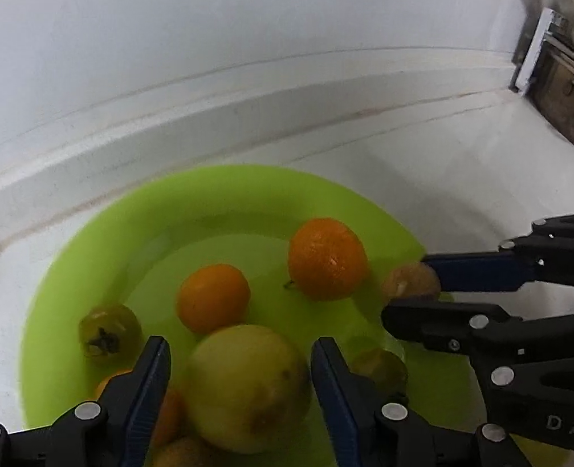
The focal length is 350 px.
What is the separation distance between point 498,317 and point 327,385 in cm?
6.3

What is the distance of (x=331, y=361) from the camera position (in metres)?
0.10

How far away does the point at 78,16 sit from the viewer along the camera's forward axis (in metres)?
0.14

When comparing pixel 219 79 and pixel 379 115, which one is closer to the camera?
pixel 219 79

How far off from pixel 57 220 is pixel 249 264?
13.7cm

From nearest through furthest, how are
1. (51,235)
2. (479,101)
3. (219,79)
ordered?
(51,235) < (219,79) < (479,101)

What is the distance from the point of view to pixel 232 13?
0.19m

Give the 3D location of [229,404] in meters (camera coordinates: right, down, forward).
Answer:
(-0.017, 0.054, 0.100)

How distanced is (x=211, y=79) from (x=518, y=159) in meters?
0.33

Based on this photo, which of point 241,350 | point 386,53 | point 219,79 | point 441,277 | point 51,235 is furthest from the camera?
point 386,53

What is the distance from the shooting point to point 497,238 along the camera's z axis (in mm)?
236

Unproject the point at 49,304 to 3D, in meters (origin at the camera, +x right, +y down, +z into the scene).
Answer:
(-0.117, 0.034, 0.143)

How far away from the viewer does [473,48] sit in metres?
0.37

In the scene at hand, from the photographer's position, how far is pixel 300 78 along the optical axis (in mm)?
253

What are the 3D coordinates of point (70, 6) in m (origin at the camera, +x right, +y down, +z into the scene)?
(-0.108, -0.124, 0.130)

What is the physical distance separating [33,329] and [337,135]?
0.26 metres

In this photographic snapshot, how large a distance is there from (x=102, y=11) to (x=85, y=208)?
13.1 cm

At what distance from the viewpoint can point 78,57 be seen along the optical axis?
155mm

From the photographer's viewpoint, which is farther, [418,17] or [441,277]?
[418,17]

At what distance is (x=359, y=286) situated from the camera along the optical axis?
7.27 inches

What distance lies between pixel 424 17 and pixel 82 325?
378 millimetres

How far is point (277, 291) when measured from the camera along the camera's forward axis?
0.18m

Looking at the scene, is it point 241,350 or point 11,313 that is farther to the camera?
point 11,313
